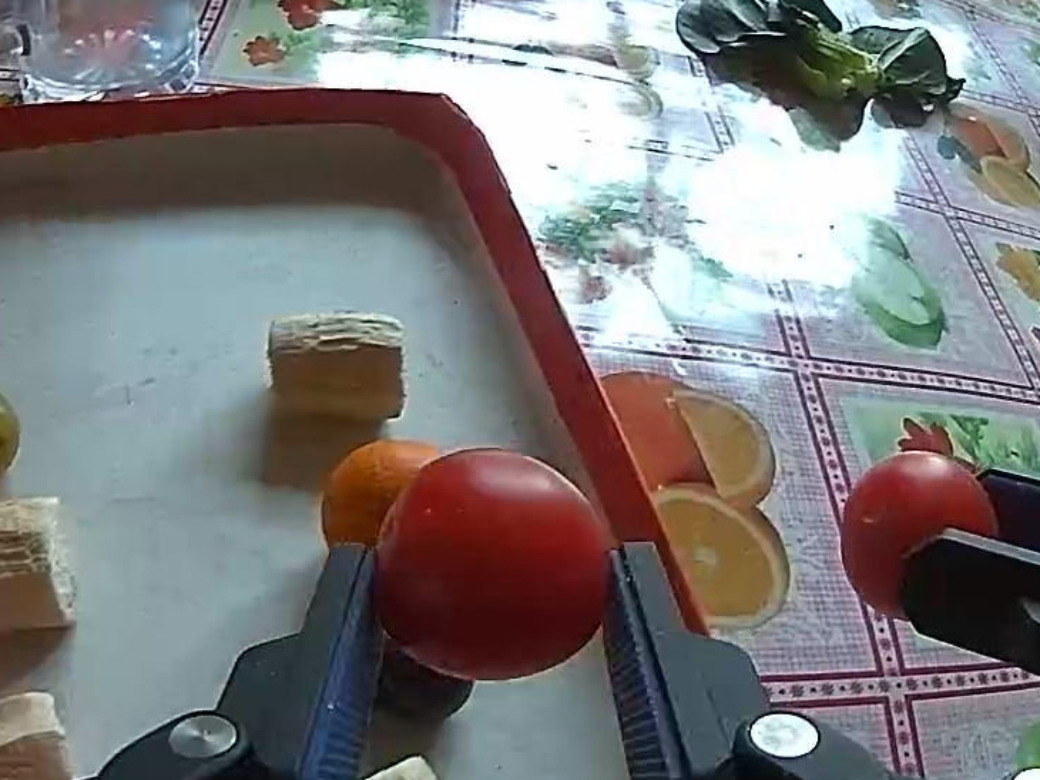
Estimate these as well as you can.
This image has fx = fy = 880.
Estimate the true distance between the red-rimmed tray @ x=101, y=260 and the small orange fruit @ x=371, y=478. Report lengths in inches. ~5.3 in
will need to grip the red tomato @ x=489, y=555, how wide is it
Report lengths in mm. ~30 mm
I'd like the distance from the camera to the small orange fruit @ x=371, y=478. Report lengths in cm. ~19.4 cm
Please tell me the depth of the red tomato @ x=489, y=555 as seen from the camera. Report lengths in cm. ~10.6 cm
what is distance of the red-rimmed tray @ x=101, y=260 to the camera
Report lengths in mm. ~266 mm
